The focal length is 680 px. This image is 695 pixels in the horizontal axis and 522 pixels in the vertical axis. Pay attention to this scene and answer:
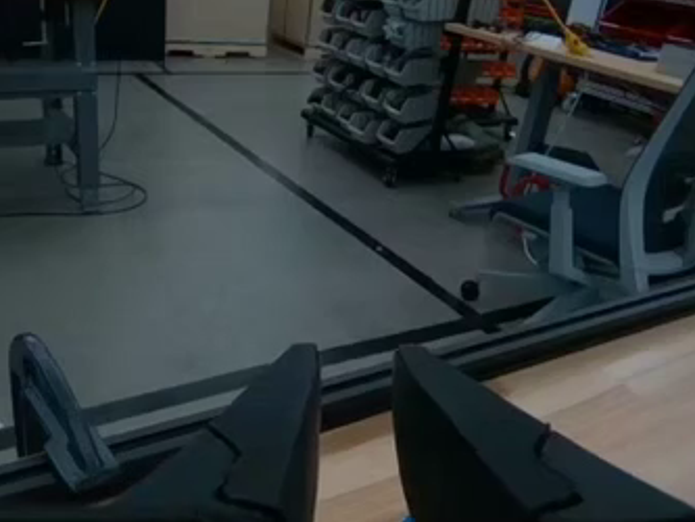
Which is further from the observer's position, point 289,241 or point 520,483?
point 289,241

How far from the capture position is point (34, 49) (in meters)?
2.41

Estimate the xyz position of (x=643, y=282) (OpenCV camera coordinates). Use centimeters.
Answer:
(72.4, 5.4, 170.7)

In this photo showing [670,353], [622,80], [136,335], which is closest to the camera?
[670,353]

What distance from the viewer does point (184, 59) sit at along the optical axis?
484.2cm

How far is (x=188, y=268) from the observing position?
2.22 metres

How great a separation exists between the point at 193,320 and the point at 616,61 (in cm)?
168.3

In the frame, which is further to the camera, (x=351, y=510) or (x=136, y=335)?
(x=136, y=335)

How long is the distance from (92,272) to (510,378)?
77.17 inches

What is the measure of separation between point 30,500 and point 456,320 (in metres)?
1.91

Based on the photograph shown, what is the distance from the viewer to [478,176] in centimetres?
334.1

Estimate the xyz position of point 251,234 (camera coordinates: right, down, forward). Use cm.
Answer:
(-36.1, -9.6, 249.5)

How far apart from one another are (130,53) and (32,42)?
7.350 ft

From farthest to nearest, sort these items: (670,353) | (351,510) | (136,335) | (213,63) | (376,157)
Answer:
(213,63) > (376,157) > (136,335) > (670,353) > (351,510)

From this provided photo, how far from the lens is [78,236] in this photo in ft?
7.62

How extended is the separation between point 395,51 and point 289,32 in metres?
2.39

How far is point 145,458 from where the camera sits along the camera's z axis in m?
0.31

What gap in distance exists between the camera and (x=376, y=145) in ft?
10.69

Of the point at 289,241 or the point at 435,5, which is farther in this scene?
the point at 435,5

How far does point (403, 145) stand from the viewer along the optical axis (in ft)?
10.48

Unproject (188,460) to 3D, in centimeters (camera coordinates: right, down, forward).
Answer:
(-1.6, 2.0, 6.6)

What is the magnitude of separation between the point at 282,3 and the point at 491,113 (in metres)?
2.47

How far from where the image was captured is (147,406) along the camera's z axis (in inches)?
63.47
